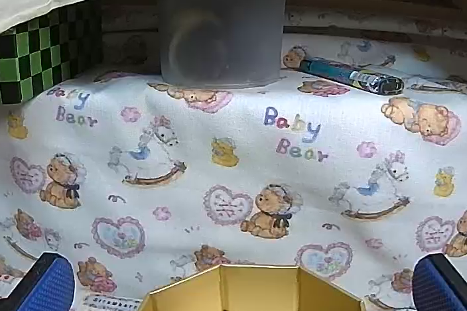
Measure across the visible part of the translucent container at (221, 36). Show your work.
Actual span ≈ 7.5 cm
Opposite edges: (158, 31), (282, 31)
Span in pixels = 282 - 158 = 124 px
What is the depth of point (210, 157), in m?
0.227
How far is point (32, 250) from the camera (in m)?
0.257
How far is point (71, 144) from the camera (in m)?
0.229
